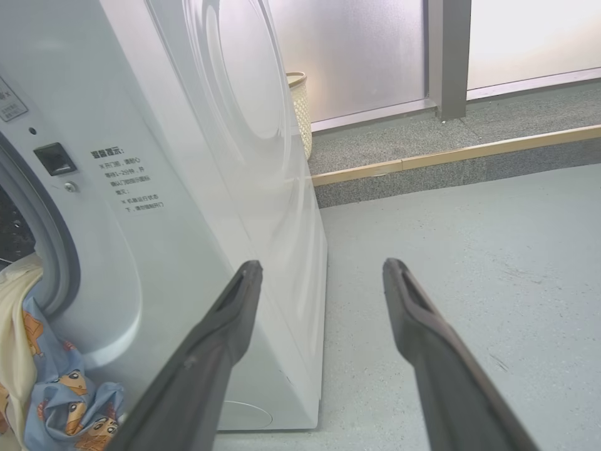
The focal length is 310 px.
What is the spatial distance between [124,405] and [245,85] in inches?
17.01

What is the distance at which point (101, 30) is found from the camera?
0.169 meters

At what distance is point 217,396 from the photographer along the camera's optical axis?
0.072 meters

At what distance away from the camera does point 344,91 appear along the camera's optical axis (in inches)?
42.76

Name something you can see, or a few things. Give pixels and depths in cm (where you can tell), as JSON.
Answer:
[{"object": "clothes", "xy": [30, 376], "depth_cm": 33.9}, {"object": "washer", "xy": [186, 163], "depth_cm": 22.2}, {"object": "wicker bin", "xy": [300, 107]}]

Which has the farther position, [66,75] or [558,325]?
[558,325]

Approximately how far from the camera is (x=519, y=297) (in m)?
0.574

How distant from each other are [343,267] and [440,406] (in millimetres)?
712

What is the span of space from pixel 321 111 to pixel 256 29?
741mm

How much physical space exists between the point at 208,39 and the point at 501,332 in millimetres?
629

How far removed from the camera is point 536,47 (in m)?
0.951

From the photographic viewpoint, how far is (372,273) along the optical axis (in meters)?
0.727

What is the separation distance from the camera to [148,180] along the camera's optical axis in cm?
21.9

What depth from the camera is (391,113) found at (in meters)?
1.073

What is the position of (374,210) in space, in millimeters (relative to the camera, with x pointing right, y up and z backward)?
(224, 44, -923)

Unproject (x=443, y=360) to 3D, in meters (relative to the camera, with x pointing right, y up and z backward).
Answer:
(0.033, -0.031, -0.069)

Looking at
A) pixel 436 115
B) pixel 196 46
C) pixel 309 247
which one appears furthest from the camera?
pixel 436 115

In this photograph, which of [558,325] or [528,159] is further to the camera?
[528,159]
